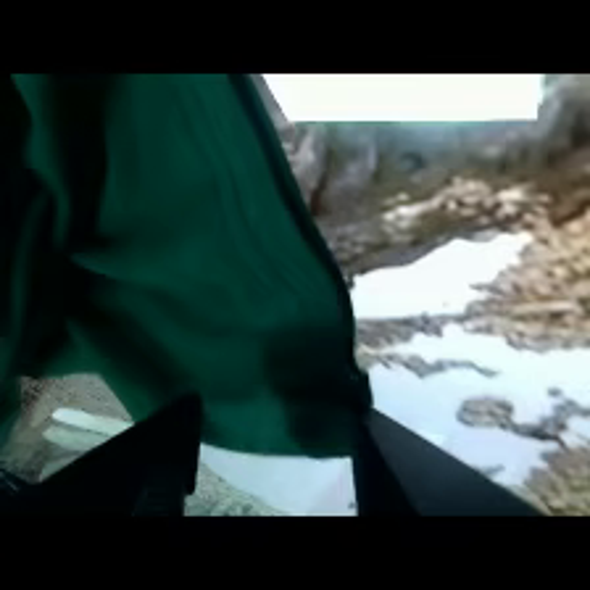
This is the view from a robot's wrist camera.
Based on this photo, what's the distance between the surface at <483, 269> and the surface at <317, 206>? 2.0 inches
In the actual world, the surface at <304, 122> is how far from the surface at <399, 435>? 3.5 inches
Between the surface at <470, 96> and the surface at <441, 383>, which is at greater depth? the surface at <441, 383>
